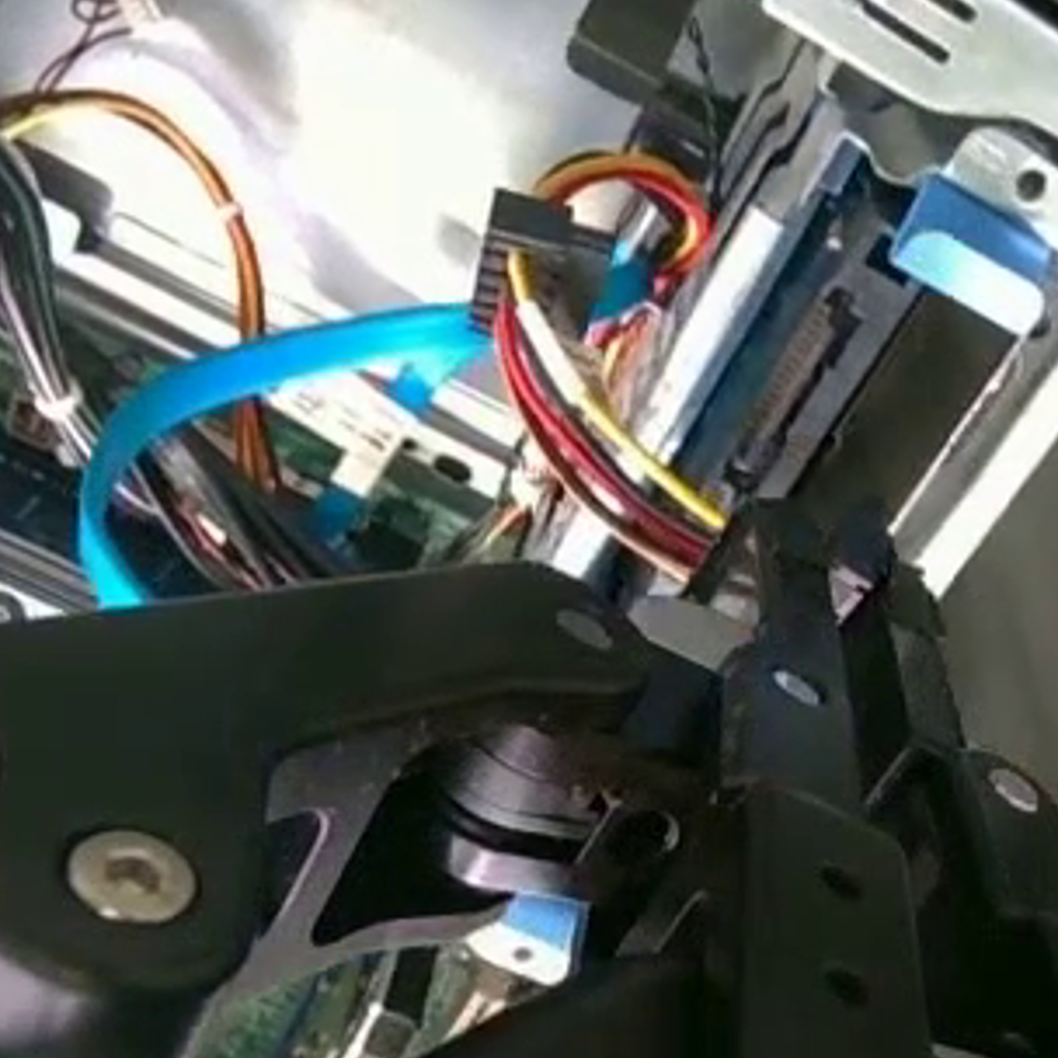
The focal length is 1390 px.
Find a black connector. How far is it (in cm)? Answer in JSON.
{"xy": [572, 255], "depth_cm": 16.2}
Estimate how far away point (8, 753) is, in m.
0.073
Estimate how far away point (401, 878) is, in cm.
10.5
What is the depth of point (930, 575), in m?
0.171
